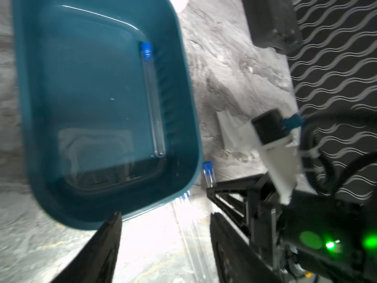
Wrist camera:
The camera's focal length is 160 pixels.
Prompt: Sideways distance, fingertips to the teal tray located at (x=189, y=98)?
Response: right 28mm

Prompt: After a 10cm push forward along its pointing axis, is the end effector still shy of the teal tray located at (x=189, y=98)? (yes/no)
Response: yes

